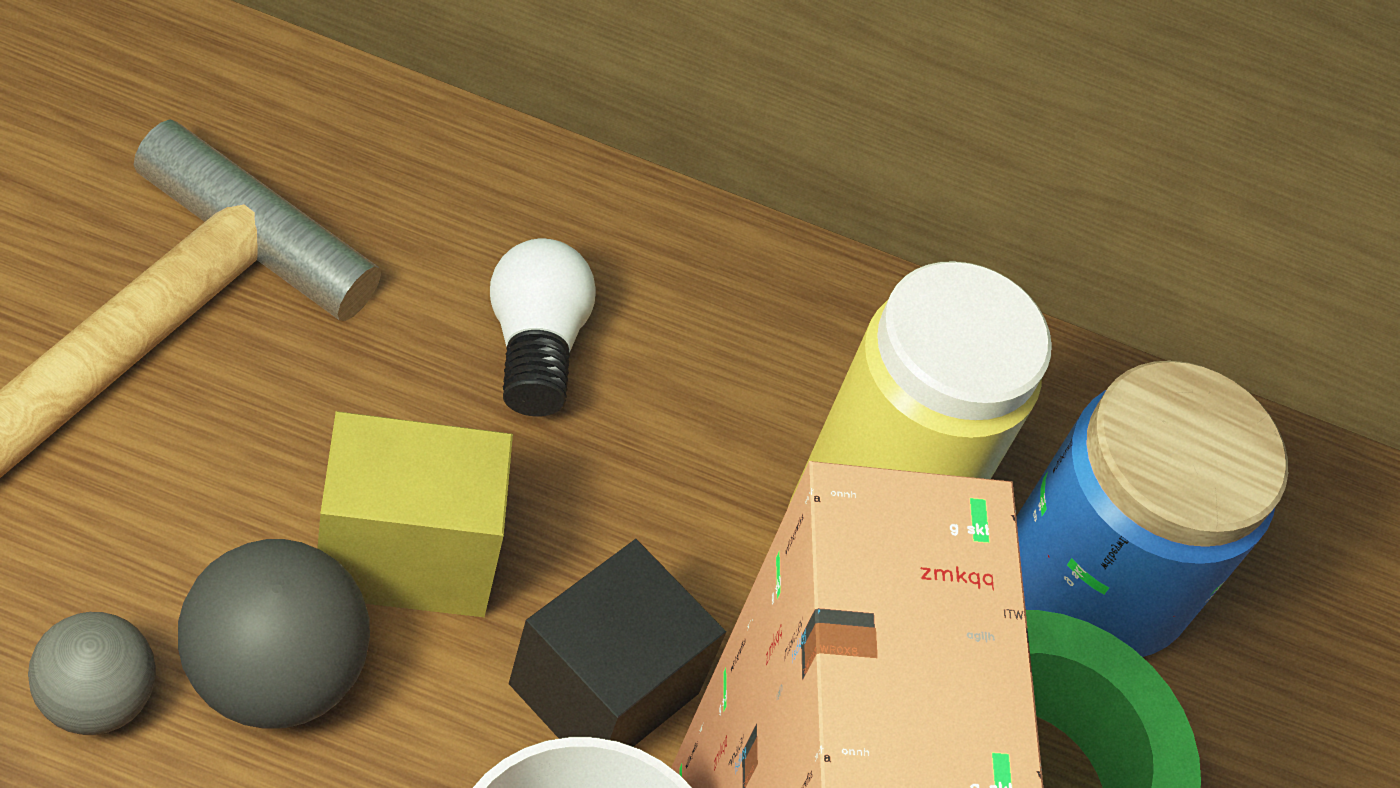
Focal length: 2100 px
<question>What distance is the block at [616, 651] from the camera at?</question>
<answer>About 0.741 m from the camera.</answer>
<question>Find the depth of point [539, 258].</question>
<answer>Around 0.843 m.</answer>
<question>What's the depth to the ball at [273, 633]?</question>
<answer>I'd say 0.709 m.</answer>
